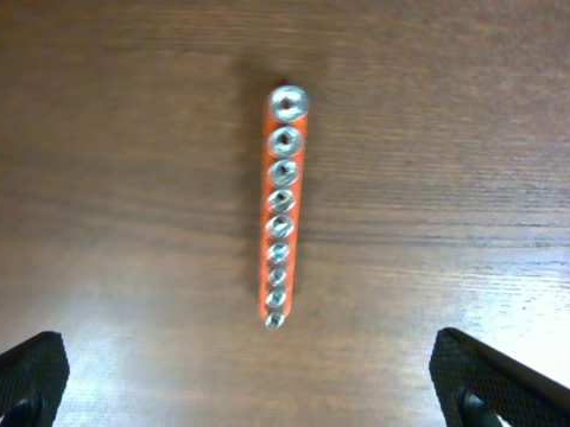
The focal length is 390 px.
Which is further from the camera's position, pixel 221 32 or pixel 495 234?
pixel 495 234

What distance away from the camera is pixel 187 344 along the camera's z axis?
225mm

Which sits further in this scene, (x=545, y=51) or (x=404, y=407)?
(x=404, y=407)

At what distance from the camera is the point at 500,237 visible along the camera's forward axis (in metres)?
0.213

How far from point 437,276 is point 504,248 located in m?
0.037

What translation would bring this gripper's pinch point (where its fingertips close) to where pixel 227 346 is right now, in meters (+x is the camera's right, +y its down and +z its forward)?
(-0.025, 0.045, 0.131)

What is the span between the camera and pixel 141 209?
20.1 centimetres

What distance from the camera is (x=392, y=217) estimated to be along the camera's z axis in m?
0.208

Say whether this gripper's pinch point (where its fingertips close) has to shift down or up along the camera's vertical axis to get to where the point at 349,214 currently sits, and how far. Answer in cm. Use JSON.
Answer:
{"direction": "up", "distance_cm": 3.4}

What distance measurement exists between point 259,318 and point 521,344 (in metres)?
0.151

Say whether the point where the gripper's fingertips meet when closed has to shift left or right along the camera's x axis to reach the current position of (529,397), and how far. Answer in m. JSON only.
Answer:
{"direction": "right", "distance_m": 0.050}

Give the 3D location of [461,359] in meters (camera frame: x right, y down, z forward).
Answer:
(0.038, 0.032, 0.087)

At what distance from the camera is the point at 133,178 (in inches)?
7.74

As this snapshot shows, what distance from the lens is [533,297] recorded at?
0.223 m

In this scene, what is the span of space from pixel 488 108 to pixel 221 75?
0.428 ft

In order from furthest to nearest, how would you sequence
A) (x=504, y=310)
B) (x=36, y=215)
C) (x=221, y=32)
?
(x=504, y=310)
(x=36, y=215)
(x=221, y=32)

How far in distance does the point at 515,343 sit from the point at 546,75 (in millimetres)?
145

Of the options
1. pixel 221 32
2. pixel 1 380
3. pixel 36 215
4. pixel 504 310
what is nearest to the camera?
pixel 1 380

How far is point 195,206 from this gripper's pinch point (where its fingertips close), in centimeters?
12.0

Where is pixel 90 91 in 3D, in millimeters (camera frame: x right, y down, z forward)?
(-97, -61, 185)

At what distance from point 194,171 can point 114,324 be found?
0.105 metres

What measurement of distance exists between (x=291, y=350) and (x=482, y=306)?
0.110 meters

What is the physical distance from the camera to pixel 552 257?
21.7cm

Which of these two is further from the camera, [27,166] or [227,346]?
[227,346]

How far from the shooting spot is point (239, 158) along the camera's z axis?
19.6 cm

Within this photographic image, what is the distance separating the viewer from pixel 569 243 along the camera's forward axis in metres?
0.215

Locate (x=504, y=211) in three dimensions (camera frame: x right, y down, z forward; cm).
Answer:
(11.3, -0.1, 20.9)
